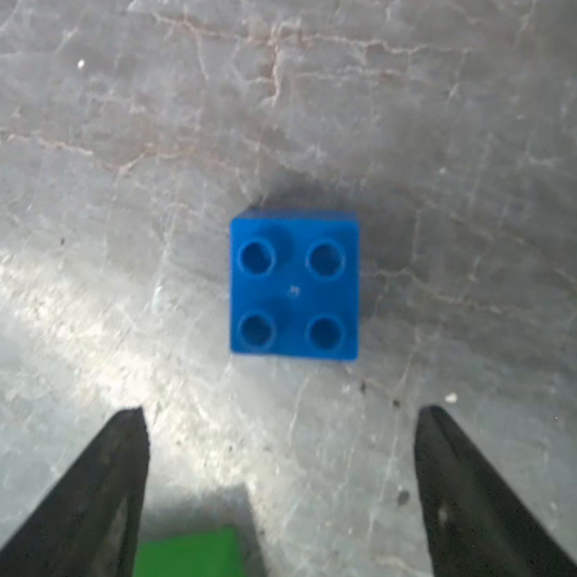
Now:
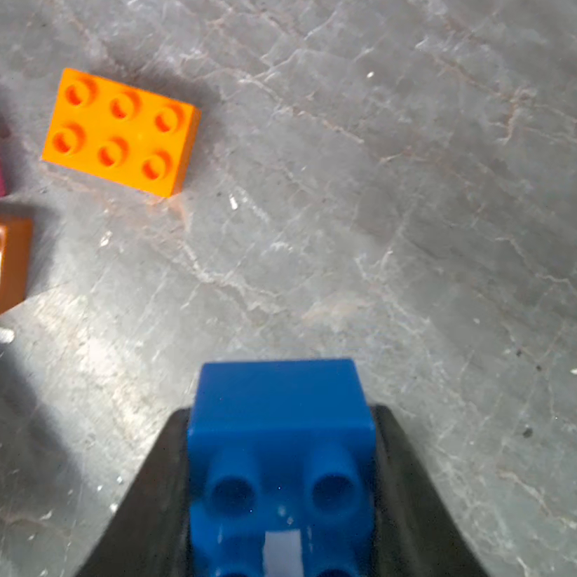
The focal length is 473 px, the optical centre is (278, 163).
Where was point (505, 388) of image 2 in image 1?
[356, 441]
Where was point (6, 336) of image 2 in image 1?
out of view
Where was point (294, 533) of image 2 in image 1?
out of view
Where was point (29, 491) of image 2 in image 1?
out of view
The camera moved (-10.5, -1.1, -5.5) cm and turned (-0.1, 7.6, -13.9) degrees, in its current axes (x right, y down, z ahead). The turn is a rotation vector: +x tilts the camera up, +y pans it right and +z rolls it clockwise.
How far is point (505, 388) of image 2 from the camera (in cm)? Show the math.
Same point in image 1: (356, 441)
Lens distortion: small, but non-square pixels can throw off triangulation
Depth ≈ 18.8 cm
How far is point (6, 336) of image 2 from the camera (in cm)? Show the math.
Same point in image 1: out of view, so can't triangulate
Depth ≈ 18.8 cm
